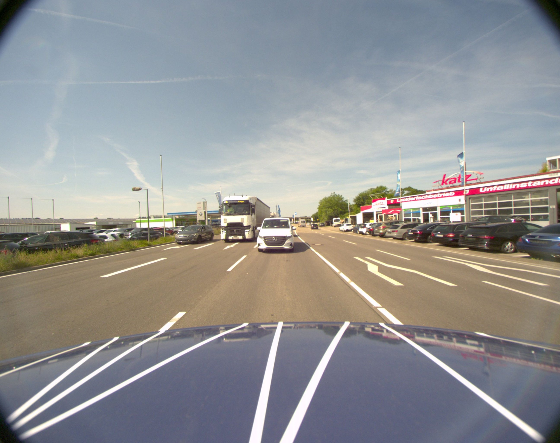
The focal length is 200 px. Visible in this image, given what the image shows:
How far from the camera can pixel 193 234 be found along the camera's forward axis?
15.1 metres

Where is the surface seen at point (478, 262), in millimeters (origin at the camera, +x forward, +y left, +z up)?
(7777, -7809, -1531)

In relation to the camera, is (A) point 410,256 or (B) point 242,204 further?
(B) point 242,204

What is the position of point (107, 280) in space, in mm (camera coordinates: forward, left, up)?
(6132, 5424, -1758)

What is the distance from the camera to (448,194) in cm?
2351

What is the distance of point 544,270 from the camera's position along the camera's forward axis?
21.7 ft

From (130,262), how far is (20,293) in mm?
3958

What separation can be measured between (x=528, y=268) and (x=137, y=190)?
20516 mm

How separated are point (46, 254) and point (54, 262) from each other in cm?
48

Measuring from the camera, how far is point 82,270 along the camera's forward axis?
750 cm

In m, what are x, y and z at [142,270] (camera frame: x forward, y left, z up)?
(7.30, 5.14, -1.74)

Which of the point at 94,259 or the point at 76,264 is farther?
the point at 94,259

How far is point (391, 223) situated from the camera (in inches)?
827

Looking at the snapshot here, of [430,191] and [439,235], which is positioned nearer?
[439,235]

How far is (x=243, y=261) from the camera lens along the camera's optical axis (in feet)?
28.3

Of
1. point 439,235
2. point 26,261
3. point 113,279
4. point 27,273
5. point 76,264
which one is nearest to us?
point 113,279

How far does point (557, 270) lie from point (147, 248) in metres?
19.2

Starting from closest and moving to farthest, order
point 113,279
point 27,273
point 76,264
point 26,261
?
point 113,279, point 27,273, point 26,261, point 76,264

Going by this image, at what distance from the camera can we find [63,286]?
5.64 metres

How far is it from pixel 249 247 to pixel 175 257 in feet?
15.6

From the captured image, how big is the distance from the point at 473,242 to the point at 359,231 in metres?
15.9

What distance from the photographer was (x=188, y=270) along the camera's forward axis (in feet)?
23.4

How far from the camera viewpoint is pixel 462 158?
2261 cm
